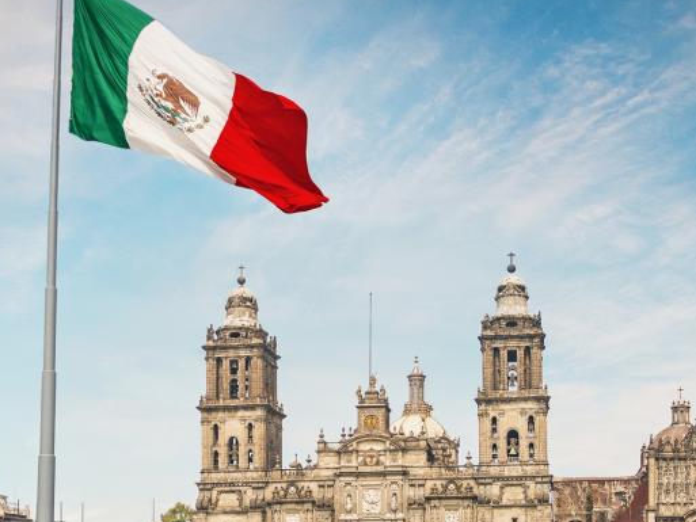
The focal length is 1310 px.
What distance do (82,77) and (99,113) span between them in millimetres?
676

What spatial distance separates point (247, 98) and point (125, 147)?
2062mm

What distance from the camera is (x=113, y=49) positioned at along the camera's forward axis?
20791 millimetres

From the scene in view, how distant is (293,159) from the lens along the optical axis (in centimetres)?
2102

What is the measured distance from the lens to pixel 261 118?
20.8 metres

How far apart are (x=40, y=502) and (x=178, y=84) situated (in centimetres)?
690

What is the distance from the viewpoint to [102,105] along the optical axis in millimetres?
20669

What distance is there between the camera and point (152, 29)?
20.9m

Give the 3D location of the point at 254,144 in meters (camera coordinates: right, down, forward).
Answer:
(-1.47, -1.84, 20.73)

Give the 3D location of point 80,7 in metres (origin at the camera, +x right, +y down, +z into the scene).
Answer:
(-4.23, -4.02, 21.00)

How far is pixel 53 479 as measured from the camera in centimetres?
2035

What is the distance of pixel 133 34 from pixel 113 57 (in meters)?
0.48

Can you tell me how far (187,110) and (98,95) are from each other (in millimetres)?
1430

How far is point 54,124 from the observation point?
21.6 meters

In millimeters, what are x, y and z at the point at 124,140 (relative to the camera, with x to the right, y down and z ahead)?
(-3491, -1881, 20578)

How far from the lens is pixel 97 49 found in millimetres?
20829

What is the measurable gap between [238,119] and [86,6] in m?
3.04

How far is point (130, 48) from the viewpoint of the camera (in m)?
20.8
